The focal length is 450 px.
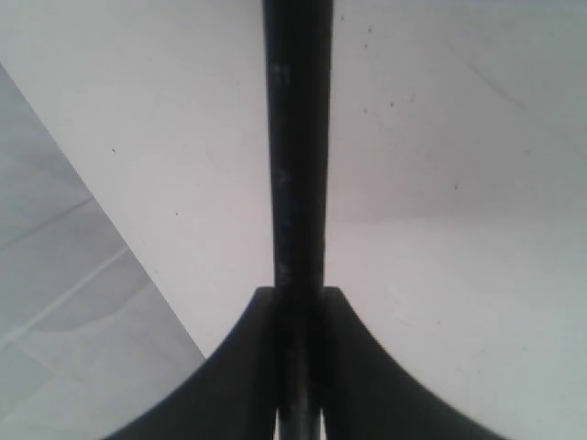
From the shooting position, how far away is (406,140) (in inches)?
4.85

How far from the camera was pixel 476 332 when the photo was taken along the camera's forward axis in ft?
0.475

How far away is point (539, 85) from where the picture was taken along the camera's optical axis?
96 millimetres

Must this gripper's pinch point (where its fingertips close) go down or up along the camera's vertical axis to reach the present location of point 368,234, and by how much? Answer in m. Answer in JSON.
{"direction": "up", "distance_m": 0.020}

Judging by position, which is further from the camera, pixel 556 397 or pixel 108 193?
pixel 108 193

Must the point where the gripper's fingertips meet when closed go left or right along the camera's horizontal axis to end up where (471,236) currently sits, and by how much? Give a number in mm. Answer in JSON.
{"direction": "right", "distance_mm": 48}

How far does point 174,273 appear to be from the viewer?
0.281 m

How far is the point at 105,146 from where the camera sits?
0.246 metres

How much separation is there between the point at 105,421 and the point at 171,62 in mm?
291

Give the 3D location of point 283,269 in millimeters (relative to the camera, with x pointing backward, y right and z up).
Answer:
(-94, -2, -14)

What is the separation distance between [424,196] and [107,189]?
0.210m

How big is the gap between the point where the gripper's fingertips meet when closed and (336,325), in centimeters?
2.7

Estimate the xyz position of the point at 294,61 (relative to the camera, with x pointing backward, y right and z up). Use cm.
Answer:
(-7.7, 0.0, 2.3)

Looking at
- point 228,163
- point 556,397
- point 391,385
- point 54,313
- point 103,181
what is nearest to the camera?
point 391,385

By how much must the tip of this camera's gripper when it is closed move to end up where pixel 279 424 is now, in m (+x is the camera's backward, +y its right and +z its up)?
(0.010, -0.005, -0.022)

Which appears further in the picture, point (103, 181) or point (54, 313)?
point (54, 313)

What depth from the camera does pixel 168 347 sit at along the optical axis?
0.371 meters

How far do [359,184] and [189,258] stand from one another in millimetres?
141

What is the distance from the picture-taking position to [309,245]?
0.091 m

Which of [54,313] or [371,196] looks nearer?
[371,196]

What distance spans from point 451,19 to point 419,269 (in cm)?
7.7

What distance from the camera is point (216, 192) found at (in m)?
0.199

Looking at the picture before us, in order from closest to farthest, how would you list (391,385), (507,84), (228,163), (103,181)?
1. (391,385)
2. (507,84)
3. (228,163)
4. (103,181)

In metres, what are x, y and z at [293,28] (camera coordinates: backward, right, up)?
(-0.075, 0.000, 0.028)

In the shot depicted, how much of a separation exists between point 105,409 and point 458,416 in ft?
1.130

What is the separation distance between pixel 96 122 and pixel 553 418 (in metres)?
0.234

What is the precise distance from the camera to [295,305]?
0.316ft
